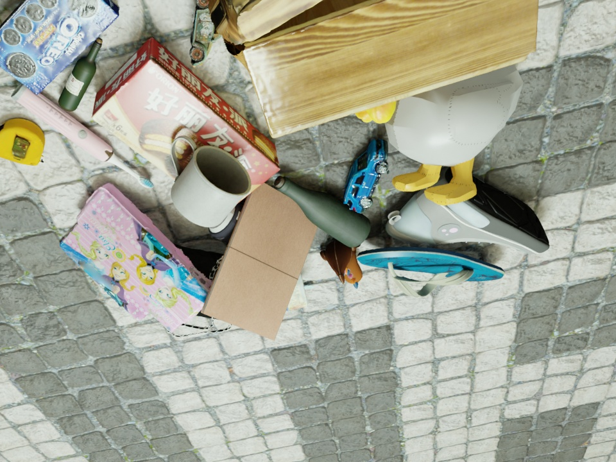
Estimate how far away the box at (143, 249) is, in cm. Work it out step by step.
Edge pixels: (83, 206), (196, 315)
Actual span ≈ 23.6 cm
Span in the image = √((196 − 83)² + (315 − 206)²) = 157 px
Focal length ≈ 590 px
Distance = focal length × actual span ÷ span in the image = 590 × 23.6 ÷ 157 = 88.7 cm
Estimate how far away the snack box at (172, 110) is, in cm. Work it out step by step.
Edge pixels: (120, 66), (256, 187)
Actual span ≈ 24.0 cm
Span in the image = √((256 − 120)² + (187 − 66)²) = 182 px
Distance = focal length × actual span ÷ span in the image = 590 × 24.0 ÷ 182 = 77.8 cm
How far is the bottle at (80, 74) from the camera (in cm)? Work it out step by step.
Edge pixels: (101, 38), (64, 109)
Actual span ≈ 9.8 cm
Span in the image = √((101 − 64)² + (109 − 38)²) = 80 px
Distance = focal length × actual span ÷ span in the image = 590 × 9.8 ÷ 80 = 72.3 cm
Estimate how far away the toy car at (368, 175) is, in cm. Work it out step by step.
Edge pixels: (383, 139), (350, 209)
Actual span ≈ 11.3 cm
Span in the image = √((383 − 350)² + (209 − 139)²) = 77 px
Distance = focal length × actual span ÷ span in the image = 590 × 11.3 ÷ 77 = 86.6 cm
